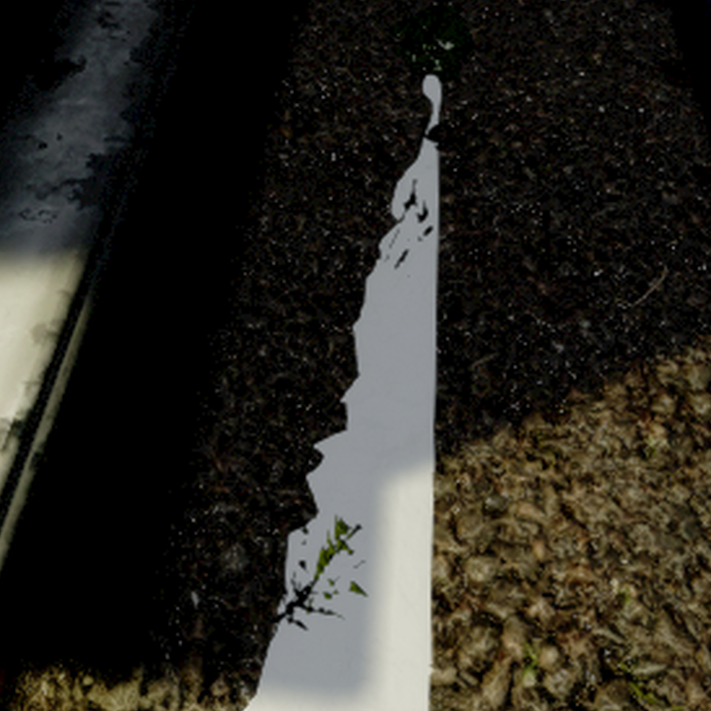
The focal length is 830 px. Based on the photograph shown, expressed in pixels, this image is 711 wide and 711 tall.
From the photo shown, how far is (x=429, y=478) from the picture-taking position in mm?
2836

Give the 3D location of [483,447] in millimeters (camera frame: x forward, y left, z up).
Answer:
(2818, -416, -281)

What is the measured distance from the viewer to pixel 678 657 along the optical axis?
2.48m

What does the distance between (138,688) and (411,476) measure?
1026mm

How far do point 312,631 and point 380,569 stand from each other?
0.27 m

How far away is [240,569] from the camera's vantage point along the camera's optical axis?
259cm

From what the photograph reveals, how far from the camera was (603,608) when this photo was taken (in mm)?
2551

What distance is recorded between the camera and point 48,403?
1194mm

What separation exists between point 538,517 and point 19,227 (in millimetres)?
1944

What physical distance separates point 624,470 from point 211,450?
1319 millimetres

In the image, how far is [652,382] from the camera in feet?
9.59

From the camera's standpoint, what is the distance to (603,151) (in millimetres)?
3503

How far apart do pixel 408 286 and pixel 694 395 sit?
3.48 feet

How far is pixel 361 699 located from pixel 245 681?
0.33 m

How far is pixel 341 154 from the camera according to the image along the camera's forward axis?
3.45 m

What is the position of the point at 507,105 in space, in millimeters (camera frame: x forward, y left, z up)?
(3678, -687, 1153)

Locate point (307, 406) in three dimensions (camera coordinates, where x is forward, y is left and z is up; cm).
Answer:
(289, 17, -15)

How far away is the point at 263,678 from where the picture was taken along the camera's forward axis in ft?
8.13
